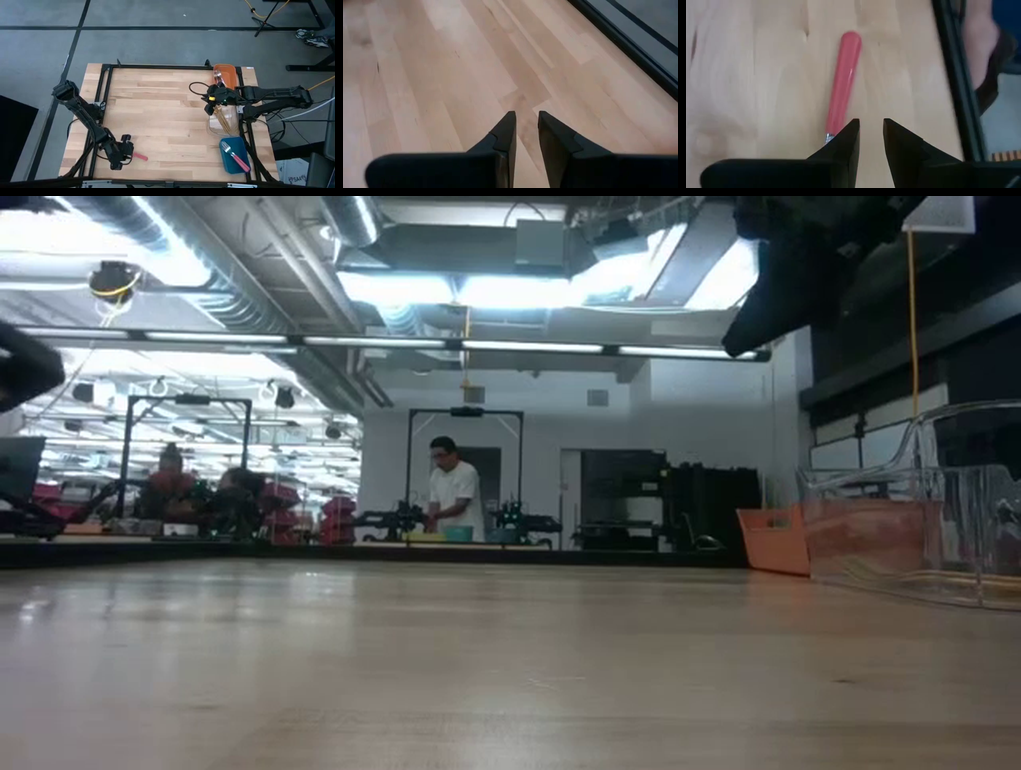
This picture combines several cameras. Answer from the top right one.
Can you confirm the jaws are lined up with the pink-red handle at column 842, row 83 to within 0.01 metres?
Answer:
no
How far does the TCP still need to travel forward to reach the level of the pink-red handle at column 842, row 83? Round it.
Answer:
5 centimetres
